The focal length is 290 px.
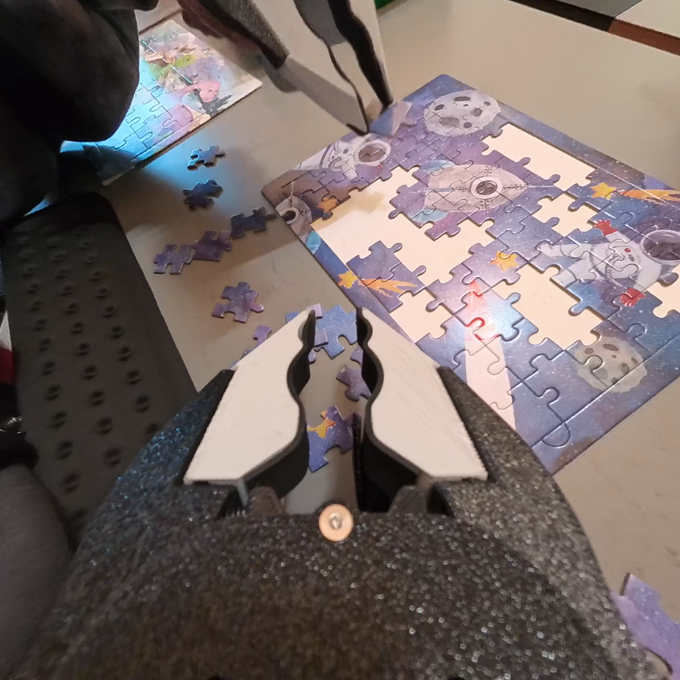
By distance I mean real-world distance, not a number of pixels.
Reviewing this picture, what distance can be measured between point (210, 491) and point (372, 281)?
172mm

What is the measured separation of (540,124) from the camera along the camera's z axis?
232mm

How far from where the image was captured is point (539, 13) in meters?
0.288

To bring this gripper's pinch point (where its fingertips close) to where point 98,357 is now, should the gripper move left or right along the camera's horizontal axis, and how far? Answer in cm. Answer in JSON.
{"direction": "left", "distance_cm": 16.5}

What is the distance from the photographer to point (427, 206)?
0.731 feet

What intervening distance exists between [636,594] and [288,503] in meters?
0.161

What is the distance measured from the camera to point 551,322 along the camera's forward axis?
17.2 centimetres

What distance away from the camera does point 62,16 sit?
185 mm

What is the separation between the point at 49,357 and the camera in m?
0.199

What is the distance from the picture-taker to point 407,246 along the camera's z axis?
0.696ft

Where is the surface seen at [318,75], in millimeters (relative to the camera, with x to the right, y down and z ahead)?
(-12, -151, 163)

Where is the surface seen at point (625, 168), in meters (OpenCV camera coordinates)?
(0.203, -0.122, 0.203)

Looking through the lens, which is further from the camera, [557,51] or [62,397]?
[557,51]

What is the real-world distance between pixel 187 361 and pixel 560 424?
0.238 meters

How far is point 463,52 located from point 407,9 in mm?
124

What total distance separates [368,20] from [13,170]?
315 mm

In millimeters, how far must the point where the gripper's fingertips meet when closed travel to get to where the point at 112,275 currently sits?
204

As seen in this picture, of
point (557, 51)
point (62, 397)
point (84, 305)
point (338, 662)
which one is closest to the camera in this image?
point (338, 662)

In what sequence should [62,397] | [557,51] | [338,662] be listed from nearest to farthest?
1. [338,662]
2. [62,397]
3. [557,51]

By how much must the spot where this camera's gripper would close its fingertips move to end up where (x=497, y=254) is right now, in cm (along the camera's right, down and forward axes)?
(10.9, -4.4, 4.4)

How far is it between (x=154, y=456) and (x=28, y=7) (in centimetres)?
29.1

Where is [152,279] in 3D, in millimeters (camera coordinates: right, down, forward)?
(-163, -53, 248)

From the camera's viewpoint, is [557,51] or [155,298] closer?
[155,298]

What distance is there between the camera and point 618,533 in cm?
13.0

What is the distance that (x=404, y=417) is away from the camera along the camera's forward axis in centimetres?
7.6

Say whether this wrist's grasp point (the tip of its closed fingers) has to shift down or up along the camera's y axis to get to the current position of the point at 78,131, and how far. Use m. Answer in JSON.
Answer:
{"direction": "up", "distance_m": 0.171}

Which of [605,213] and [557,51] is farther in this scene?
[557,51]
